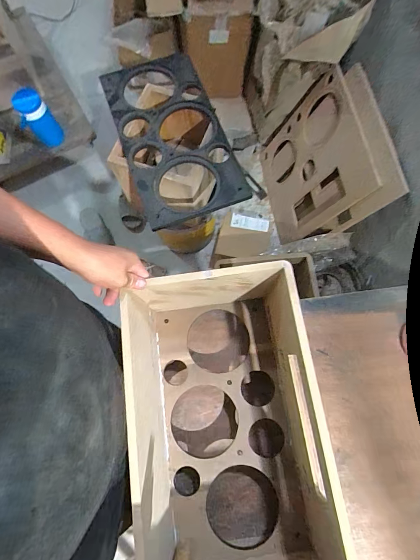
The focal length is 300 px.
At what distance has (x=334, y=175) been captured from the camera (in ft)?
3.350

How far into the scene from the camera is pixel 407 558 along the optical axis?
61.3cm

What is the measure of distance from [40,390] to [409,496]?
0.776 m

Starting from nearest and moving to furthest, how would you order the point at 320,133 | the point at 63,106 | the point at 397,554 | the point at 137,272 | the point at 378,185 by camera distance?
1. the point at 137,272
2. the point at 397,554
3. the point at 378,185
4. the point at 320,133
5. the point at 63,106

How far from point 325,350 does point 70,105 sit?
4.393 feet

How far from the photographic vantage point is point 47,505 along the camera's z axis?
0.694 ft

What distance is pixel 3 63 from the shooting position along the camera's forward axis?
1.231m

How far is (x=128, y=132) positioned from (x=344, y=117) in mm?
683

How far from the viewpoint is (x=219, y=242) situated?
4.020 feet

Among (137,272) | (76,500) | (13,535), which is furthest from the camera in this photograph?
(137,272)

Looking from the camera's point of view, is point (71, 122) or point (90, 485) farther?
point (71, 122)

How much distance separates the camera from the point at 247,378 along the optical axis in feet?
2.318

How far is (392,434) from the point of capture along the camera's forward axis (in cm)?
66.7

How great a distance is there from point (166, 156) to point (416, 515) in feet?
3.195

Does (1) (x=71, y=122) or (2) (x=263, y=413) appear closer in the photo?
(2) (x=263, y=413)

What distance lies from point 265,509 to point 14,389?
642mm

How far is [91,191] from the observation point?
4.553 ft

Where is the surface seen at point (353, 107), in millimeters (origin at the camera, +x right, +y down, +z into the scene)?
(447, -539, 940)

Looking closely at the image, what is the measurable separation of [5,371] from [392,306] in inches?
31.06

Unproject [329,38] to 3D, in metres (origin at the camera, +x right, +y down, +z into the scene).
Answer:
(0.327, -0.663, 0.827)

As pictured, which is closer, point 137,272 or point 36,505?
point 36,505

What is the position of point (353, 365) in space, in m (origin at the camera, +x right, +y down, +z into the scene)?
(0.338, 0.202, 0.709)

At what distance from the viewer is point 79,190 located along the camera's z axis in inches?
54.67
